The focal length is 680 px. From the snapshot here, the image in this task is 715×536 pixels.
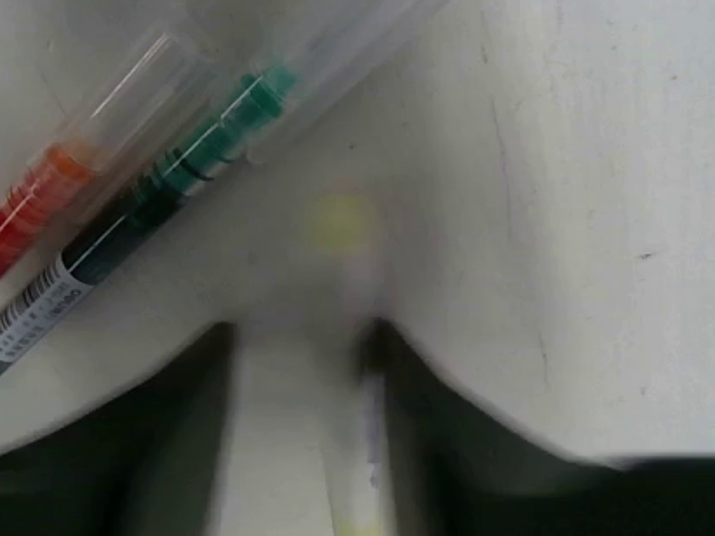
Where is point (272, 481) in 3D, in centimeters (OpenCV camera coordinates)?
(-2.3, 5.6, 18.0)

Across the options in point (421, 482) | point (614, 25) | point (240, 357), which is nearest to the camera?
point (421, 482)

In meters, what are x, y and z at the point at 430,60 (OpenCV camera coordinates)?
(0.012, -0.034, 0.113)

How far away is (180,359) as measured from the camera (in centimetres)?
11.5

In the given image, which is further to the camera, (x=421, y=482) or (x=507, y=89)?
(x=507, y=89)

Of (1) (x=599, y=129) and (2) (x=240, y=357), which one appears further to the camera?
(2) (x=240, y=357)

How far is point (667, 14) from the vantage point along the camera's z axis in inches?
4.35

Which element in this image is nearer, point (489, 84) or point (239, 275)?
point (489, 84)

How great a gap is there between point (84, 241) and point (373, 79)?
61 mm

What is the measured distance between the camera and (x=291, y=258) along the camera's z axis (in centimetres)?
13.6

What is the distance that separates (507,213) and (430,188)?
0.016 meters

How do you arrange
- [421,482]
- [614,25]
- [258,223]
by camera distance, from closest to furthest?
[421,482] < [614,25] < [258,223]

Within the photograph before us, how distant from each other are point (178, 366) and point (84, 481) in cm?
4.9

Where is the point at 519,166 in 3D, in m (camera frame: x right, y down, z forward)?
(0.030, -0.019, 0.126)

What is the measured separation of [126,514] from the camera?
0.211 feet

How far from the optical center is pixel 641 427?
0.173 meters

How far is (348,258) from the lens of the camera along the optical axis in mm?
137

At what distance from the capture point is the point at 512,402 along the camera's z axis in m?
0.165

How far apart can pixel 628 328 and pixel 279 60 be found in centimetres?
9.6

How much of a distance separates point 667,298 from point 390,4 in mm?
88

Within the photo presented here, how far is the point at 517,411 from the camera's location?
16.7cm

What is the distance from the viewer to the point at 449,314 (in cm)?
14.7

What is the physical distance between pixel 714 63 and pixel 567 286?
0.050 m
